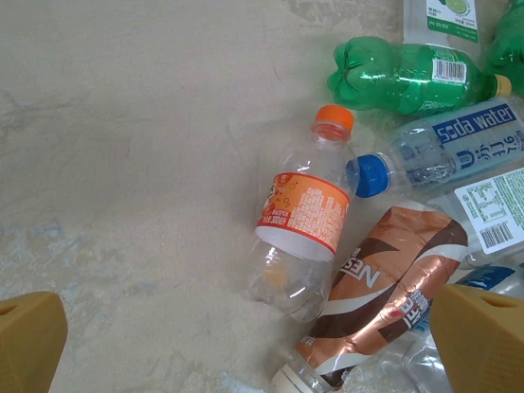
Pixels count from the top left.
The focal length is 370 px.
1. Which side of the frame, left or right, would you cut away to lose the orange-capped bottle at (306, 219) while keeping the green bottle at (406, 77)?
Left
2. Suppose the brown-labelled bottle at (387, 294) moved straight down the image without any sideways drift. Would it end up in the left half of the frame?
No
3. If the items were listed from top to bottom as they appear in the image, would the orange-capped bottle at (306, 219) come after the green bottle at (406, 77)?
Yes
4. Which half of the picture (left or right) would you mask so that the brown-labelled bottle at (387, 294) stays visible?
Left
5. Would the claim 'the orange-capped bottle at (306, 219) sits to the left of the green bottle at (406, 77) from the camera's view' be a mistake?
No
6. If a level laser beam moves upward across the image from its bottom, which of the orange-capped bottle at (306, 219) or the green bottle at (406, 77) does it cross first?
The orange-capped bottle
